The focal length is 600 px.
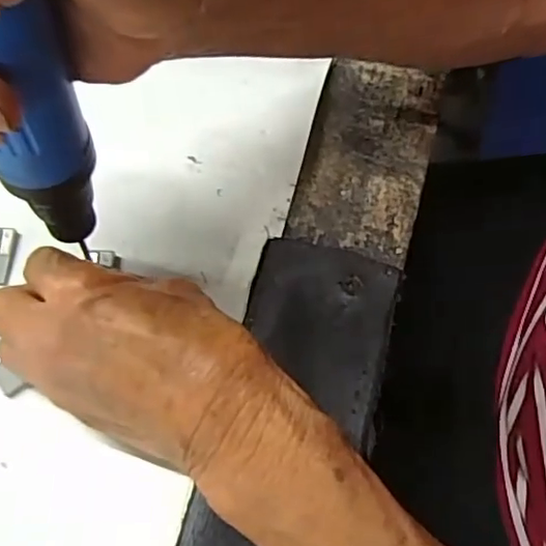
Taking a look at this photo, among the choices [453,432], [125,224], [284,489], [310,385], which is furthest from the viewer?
[453,432]

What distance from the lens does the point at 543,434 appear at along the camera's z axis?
10.52 inches

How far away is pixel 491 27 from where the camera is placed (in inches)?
10.58

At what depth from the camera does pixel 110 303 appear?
18.5 centimetres

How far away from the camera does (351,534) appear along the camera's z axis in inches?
6.86

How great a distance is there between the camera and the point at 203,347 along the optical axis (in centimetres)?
18.6

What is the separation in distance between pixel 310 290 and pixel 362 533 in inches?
4.26

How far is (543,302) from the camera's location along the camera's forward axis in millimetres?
312

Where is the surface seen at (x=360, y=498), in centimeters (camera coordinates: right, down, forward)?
(2.6, 6.8, 17.6)

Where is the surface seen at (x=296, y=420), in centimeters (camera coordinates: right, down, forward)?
(0.7, 4.6, 18.4)

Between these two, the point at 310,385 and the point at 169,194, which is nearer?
the point at 310,385

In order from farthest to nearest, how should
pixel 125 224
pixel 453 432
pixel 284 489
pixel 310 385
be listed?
pixel 453 432
pixel 125 224
pixel 310 385
pixel 284 489

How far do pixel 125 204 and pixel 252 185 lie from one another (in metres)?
0.061

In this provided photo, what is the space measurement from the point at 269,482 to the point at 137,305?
0.069m

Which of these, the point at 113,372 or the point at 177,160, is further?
the point at 177,160

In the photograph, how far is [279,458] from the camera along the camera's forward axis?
0.180 m

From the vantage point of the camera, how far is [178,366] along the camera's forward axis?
0.599 feet

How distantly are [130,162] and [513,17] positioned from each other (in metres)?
0.178

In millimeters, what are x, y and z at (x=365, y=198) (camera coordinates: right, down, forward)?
(43, -34, 294)

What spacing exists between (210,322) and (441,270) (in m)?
0.432

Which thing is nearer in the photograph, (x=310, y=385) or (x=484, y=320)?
(x=310, y=385)

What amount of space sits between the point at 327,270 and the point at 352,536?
0.385ft

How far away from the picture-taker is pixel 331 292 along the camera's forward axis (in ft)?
0.839
